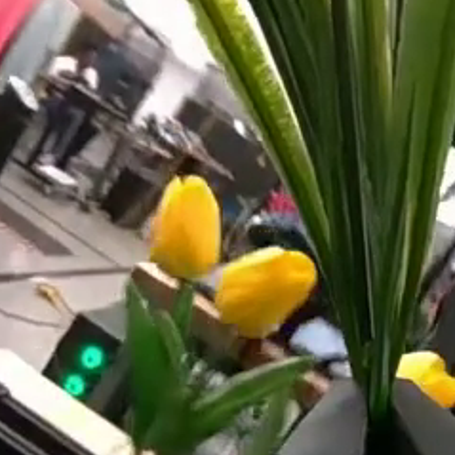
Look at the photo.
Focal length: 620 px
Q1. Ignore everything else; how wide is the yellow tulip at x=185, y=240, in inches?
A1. I'd say 1.3 in.

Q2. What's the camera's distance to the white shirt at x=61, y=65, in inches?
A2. Around 207.0 in.

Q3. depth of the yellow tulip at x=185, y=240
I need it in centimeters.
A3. It's about 29.8 cm away.

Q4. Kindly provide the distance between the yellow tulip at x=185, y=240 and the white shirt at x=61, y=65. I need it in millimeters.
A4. Estimated: 5770 mm.

